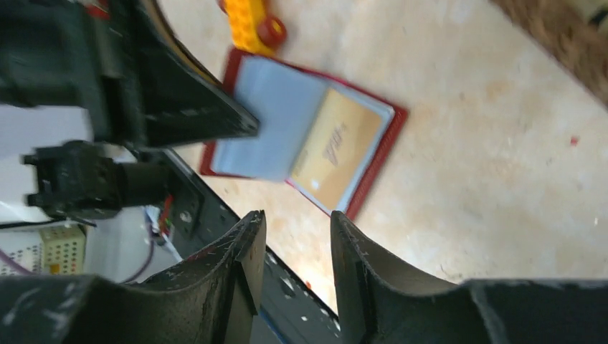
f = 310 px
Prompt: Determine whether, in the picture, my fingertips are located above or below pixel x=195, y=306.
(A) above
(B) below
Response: (A) above

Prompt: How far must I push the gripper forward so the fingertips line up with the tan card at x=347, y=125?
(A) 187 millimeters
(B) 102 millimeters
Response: (B) 102 millimeters

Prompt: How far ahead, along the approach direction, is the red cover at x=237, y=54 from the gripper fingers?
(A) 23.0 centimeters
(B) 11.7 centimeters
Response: (B) 11.7 centimeters

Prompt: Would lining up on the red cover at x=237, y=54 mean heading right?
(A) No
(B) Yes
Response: (A) No

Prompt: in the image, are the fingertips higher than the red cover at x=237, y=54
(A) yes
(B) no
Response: (B) no

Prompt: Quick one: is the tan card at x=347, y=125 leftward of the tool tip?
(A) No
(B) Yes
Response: (A) No

